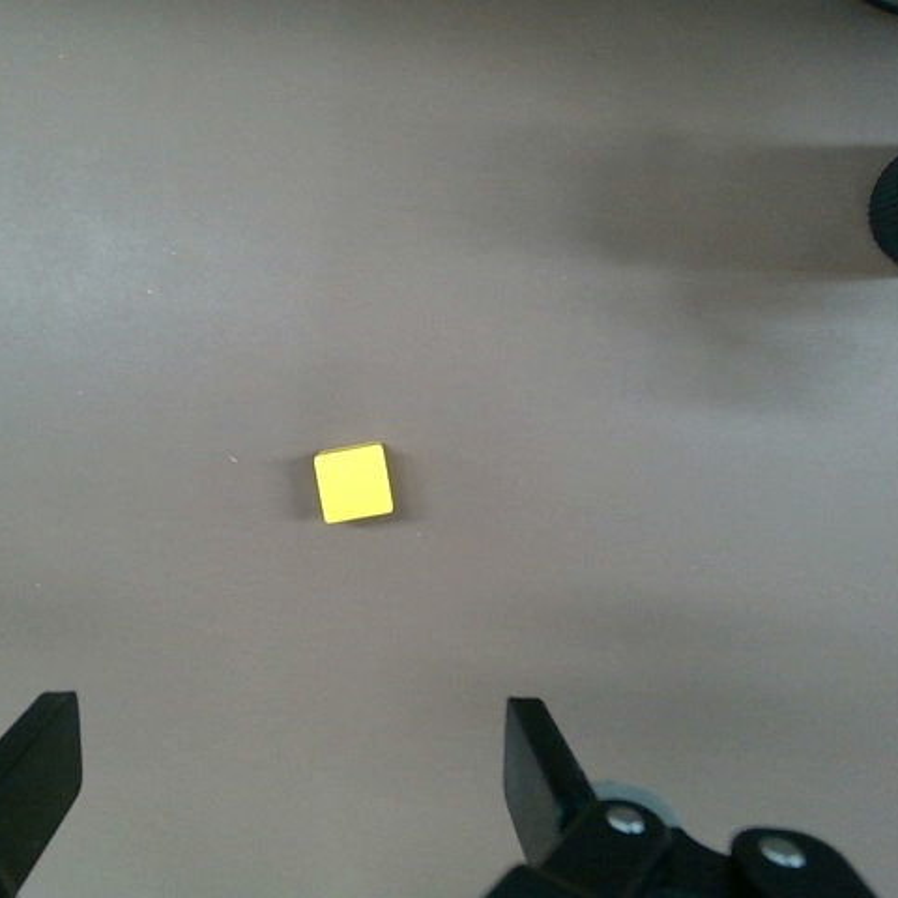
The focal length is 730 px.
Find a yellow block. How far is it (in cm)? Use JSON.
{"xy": [352, 472], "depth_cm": 51.5}
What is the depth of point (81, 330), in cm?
56.1
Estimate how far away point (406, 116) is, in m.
0.54
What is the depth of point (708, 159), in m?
0.54
